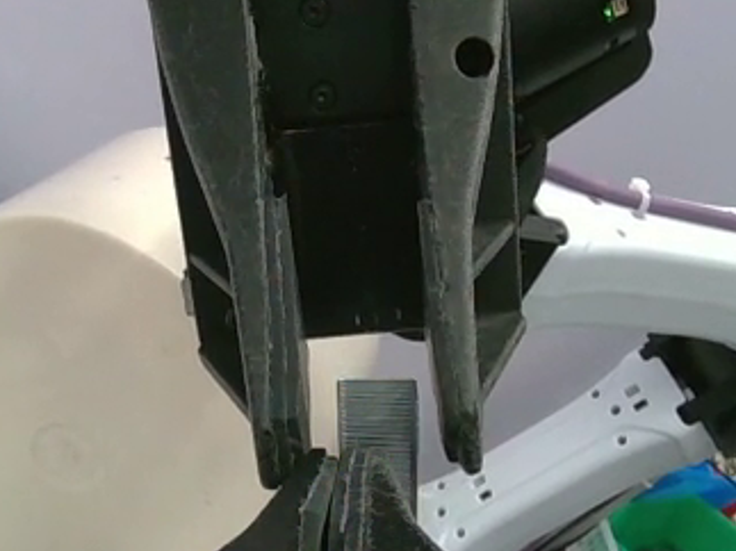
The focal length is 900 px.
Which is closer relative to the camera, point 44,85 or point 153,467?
point 153,467

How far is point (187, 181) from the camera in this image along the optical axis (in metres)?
0.197

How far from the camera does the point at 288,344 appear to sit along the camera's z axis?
0.495ft

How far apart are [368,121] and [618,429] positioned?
349 millimetres

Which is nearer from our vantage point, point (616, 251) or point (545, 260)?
point (545, 260)

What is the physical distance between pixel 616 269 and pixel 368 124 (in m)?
0.200

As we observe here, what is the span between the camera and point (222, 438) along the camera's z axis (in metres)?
0.407

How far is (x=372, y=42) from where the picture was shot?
19.7 centimetres

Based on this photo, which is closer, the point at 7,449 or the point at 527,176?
the point at 527,176

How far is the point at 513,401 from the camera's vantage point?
2.825 feet

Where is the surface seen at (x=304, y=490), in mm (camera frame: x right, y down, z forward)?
(-9, 29, 117)

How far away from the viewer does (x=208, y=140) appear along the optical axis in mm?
171

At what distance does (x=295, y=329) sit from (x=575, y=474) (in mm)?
384

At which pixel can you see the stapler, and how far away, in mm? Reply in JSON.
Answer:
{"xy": [377, 417], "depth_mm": 150}

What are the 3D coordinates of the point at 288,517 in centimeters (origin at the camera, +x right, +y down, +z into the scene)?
(-1.0, 3.0, 10.7)

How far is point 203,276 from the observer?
20.6 centimetres

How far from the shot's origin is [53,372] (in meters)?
0.407

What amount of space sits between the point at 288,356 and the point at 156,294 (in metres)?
0.246
